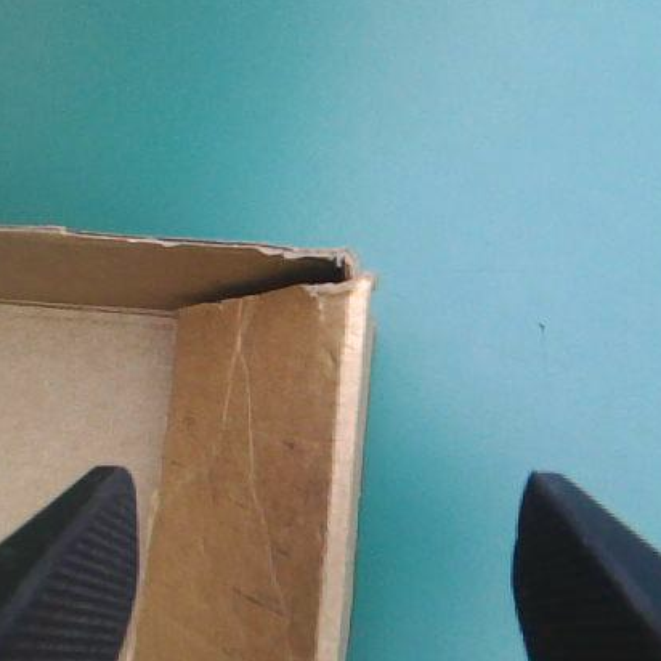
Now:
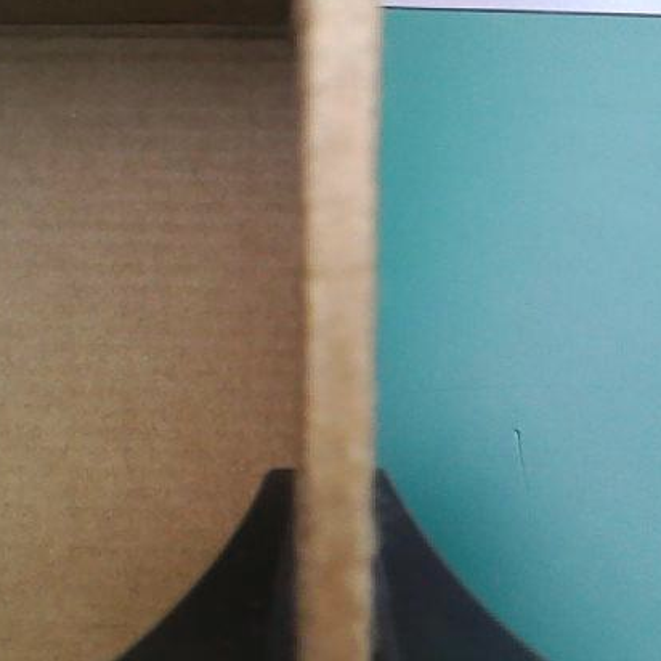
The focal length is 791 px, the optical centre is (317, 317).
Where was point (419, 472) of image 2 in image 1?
[413, 361]
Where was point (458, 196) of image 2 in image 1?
[475, 19]
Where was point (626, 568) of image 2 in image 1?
[639, 477]
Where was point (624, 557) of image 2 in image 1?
[639, 465]
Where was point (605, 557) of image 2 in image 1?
[618, 464]
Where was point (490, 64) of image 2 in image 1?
out of view
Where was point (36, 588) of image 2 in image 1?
hidden
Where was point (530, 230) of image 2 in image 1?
[561, 73]
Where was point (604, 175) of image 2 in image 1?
[654, 10]
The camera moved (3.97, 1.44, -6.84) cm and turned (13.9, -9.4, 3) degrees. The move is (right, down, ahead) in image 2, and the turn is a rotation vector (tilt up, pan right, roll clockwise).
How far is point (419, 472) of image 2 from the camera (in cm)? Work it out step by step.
Same point in image 1: (413, 361)
Lens distortion: small
Corrected for the turn = (413, 361) rotated by (-13.9, 9.4, -3) degrees = (564, 556)
Parallax in x = 564 − 419 = 145 px
Pixels from centre = 564 − 317 = 247 px
Depth = (focal length × move right − pixels from centre × move ahead) ÷ parallax = (791 × 3.97 − 247 × (-6.84)) ÷ 145 = (3140.27 − (-1689.48)) ÷ 145 = 4829.75 ÷ 145 = 33.3 cm
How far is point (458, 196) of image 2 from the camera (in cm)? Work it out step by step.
Same point in image 1: (475, 19)
Lens distortion: small
Corrected for the turn = (475, 19) rotated by (-13.9, 9.4, -3) degrees = (591, 205)
Parallax in x = 591 − 458 = 133 px
Pixels from centre = 591 − 317 = 274 px
Depth = (focal length × move right − pixels from centre × move ahead) ÷ parallax = (791 × 3.97 − 274 × (-6.84)) ÷ 133 = (3140.27 − (-1874.16)) ÷ 133 = 5014.43 ÷ 133 = 37.7 cm
